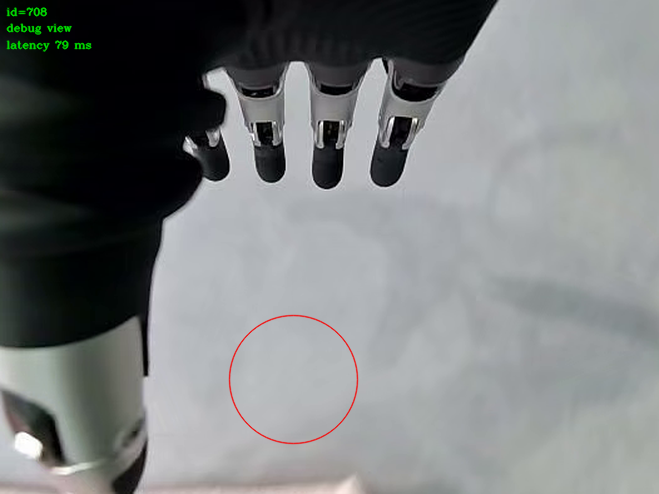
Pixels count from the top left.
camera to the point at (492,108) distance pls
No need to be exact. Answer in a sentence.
Seen from the camera, the point at (492,108) lies at a depth of 28 centimeters.
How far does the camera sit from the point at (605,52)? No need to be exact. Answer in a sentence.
From the lens, the point at (605,52) is about 31 centimeters away.
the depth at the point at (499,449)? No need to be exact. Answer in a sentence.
Measured from the camera, the point at (499,449) is 32 centimeters away.
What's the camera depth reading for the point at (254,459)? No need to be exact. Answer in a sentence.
The camera is separated from the point at (254,459) by 24 centimeters.
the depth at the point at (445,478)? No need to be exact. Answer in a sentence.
Seen from the camera, the point at (445,478) lies at a depth of 30 centimeters.
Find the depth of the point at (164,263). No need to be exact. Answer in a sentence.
The point at (164,263) is at a depth of 21 centimeters.
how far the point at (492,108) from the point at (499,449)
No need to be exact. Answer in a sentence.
Measured in 3D, the distance from the point at (492,108) to the point at (499,449) is 26 centimeters.
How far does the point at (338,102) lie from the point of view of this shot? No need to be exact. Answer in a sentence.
The distance between the lens and the point at (338,102) is 14 centimeters.
